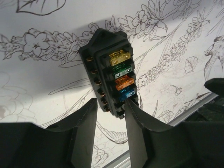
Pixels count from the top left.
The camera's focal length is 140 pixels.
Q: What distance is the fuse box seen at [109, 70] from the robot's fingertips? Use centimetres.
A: 3.8
